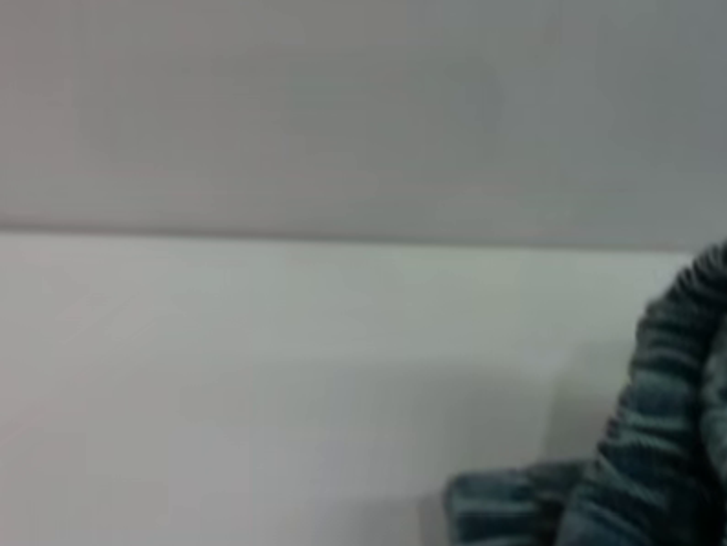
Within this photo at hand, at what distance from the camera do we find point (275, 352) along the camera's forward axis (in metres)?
0.266

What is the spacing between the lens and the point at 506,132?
284 mm

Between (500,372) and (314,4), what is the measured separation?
9.7 centimetres

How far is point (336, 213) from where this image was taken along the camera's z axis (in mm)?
296

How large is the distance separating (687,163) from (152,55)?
0.143 m

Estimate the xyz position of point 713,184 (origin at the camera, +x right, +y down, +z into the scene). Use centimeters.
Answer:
(9.6, -2.4, 30.5)

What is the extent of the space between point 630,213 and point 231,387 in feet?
0.405

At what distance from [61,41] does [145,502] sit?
104mm

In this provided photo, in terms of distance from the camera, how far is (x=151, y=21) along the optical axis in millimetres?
251

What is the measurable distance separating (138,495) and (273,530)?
1.16 inches

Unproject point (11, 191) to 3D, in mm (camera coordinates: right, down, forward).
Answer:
(-87, -20, 279)

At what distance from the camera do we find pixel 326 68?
0.870ft

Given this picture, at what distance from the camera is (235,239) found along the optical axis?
11.62 inches

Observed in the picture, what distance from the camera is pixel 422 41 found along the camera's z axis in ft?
0.860

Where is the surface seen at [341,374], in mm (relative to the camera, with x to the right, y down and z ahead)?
(-5, 24, 263)

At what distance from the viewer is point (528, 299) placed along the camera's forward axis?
29.3cm

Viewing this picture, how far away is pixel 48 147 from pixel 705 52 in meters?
0.161

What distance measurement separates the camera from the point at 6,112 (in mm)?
264
